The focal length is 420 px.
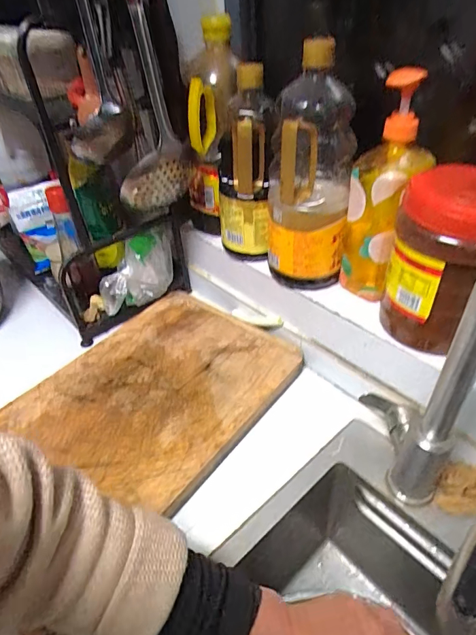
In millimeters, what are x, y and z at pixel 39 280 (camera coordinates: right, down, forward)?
(-385, -72, 807)

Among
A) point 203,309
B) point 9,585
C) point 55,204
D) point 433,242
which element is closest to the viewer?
point 9,585

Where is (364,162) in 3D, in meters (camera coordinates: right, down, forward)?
(0.150, -0.184, 0.496)

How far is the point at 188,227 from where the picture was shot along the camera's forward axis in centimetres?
76.2

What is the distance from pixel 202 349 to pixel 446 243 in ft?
1.196

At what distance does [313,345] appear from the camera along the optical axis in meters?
0.621

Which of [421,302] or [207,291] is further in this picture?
[207,291]

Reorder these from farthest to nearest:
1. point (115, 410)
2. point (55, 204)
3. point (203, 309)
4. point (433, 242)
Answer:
point (203, 309) → point (55, 204) → point (115, 410) → point (433, 242)

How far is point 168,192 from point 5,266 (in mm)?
501

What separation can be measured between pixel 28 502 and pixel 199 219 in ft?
1.870

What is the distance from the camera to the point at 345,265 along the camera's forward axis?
0.587m

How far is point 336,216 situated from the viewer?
1.755 ft

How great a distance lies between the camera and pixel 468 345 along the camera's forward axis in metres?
0.342

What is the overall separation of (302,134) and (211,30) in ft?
0.795

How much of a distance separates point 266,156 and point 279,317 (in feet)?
0.773

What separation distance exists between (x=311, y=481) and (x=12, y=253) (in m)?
0.765

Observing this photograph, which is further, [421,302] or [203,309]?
[203,309]

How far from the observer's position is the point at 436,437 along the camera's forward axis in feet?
1.350

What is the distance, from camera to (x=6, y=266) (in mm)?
903

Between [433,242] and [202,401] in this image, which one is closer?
[433,242]

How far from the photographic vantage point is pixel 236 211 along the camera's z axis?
606 mm

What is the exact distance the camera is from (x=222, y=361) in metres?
0.618

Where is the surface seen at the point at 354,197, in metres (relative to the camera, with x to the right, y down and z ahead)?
(0.146, -0.150, 0.520)
